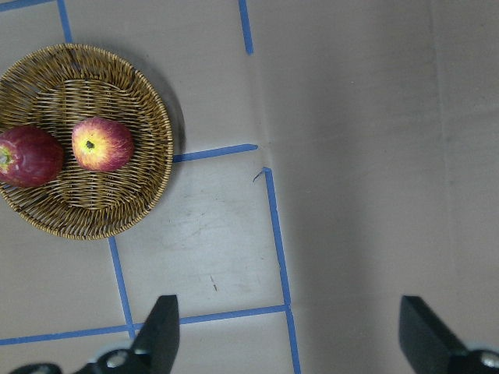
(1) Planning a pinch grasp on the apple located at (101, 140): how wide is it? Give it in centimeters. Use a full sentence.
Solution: The true width of the apple located at (101, 140) is 7.1 cm.
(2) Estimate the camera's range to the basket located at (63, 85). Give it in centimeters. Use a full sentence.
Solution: Looking through the camera, the basket located at (63, 85) is about 48.2 cm away.
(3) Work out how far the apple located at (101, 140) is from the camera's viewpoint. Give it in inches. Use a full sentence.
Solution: Measured from the camera, the apple located at (101, 140) is 17.4 in away.
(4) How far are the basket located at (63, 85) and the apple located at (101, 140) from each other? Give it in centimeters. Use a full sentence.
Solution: Measured point to point, the basket located at (63, 85) and the apple located at (101, 140) are 11.1 cm apart.
